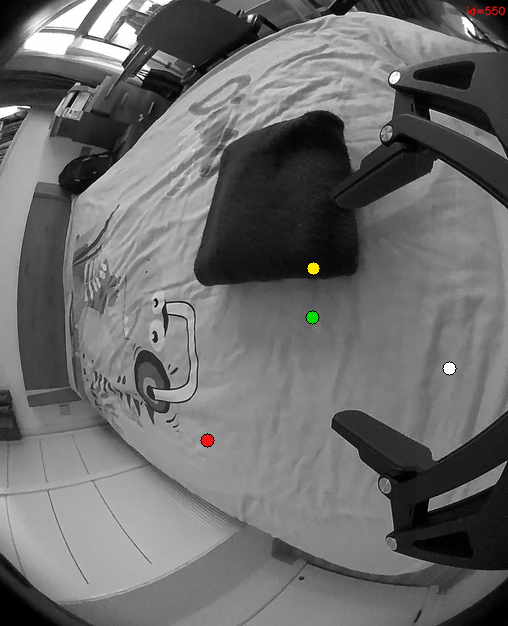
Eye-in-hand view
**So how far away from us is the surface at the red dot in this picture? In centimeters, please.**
~49 cm

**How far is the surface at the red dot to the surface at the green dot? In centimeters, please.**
~38 cm

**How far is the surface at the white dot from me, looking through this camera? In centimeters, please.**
~23 cm

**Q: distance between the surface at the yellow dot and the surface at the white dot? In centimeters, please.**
~22 cm

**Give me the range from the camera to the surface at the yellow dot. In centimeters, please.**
~28 cm

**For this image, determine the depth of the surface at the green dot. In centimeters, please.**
~34 cm

